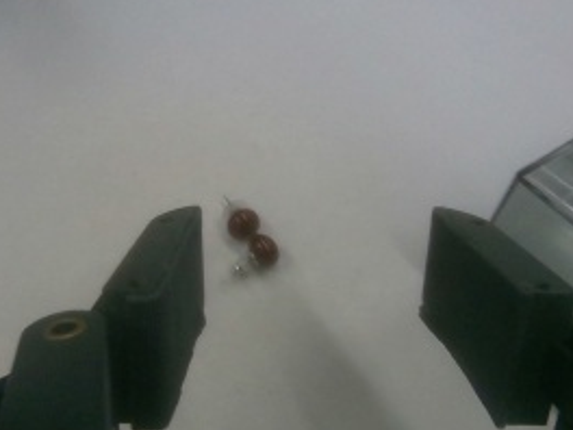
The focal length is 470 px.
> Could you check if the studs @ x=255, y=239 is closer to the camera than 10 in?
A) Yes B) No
A
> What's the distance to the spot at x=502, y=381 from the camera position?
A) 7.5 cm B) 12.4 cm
A
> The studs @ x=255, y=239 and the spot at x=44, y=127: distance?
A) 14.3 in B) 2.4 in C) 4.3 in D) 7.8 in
C
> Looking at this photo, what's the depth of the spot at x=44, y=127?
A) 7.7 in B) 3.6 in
A
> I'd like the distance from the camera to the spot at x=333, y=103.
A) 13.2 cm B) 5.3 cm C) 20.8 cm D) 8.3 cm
C
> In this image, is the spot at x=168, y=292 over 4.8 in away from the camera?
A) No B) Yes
A
